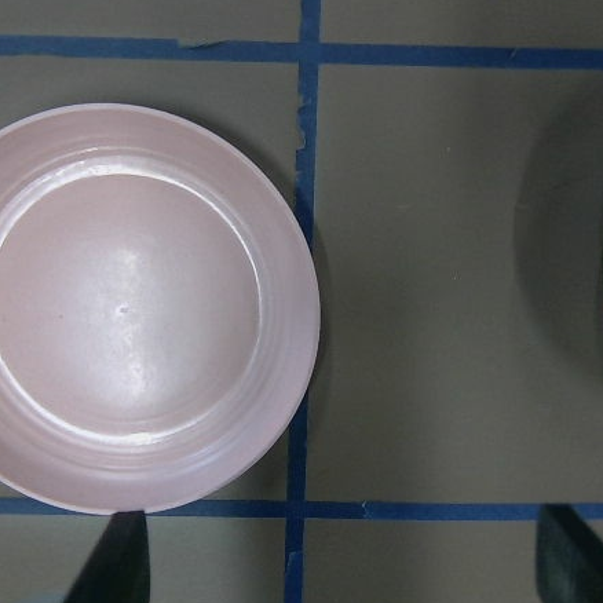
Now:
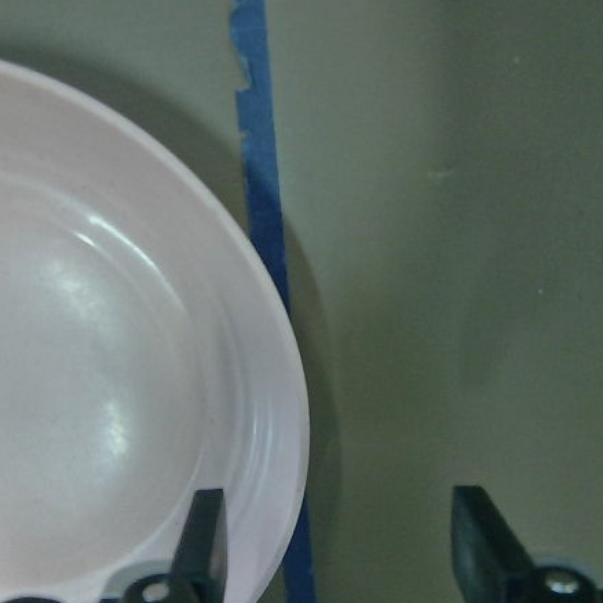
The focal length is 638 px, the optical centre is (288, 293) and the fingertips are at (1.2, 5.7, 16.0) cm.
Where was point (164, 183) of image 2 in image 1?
[252, 194]
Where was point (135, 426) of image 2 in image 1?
[211, 336]
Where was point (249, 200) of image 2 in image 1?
[296, 208]
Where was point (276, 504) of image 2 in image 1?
[293, 387]
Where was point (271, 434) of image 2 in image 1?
[296, 344]
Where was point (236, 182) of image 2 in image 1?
[291, 198]
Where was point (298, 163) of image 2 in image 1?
[325, 191]
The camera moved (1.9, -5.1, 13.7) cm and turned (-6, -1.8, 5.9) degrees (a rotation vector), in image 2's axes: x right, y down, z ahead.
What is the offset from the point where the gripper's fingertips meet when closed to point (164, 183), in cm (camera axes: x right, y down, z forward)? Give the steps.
In image 1: (252, 194)
Lens distortion: small
With the camera's turn undone = (252, 194) rotated by (6, 1.8, -5.9) degrees = (258, 128)
Disparity in x = 258 - 164 = 94 px
Pixels from centre = 258 - 288 = -30 px
Depth = (focal length * move right - pixels from centre * move ahead) / disparity = (638 * 1.9 - (-30) * 13.7) / 94 = (1212.2 - (-411)) / 94 = 1623.2 / 94 = 17.3 cm
Right of the camera = (x - centre x) * depth / focal length = (164 - 288) * 17.3 / 638 = -3.4 cm
Down from the camera = (y - centre y) * depth / focal length = (183 - 293) * 17.3 / 638 = -3.0 cm
From the fingertips = (right, down, depth) - fingertips = (-3.4, -3.0, 17.3) - (1.2, 5.7, 16.0) = (-4.6, -8.7, 1.3) cm
Between the fingers? no
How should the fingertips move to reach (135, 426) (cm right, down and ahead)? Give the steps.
In image 1: (211, 336)
Lens distortion: small
With the camera's turn undone = (211, 336) rotated by (6, 1.8, -5.9) degrees = (233, 276)
Disparity in y = 276 - 426 = -150 px
Pixels from centre = 276 - 293 = -17 px
Depth = (focal length * move down - pixels from centre * move ahead) / disparity = (638 * (-5.1) - (-17) * 13.7) / (-150) = (-3253.8 - (-232.9)) / (-150) = -3020.9 / (-150) = 20.1 cm
Right of the camera = (x - centre x) * depth / focal length = (135 - 288) * 20.1 / 638 = -4.8 cm
Down from the camera = (y - centre y) * depth / focal length = (426 - 293) * 20.1 / 638 = 4.2 cm
From the fingertips = (right, down, depth) - fingertips = (-4.8, 4.2, 20.1) - (1.2, 5.7, 16.0) = (-6.0, -1.5, 4.1) cm
Between the fingers? no
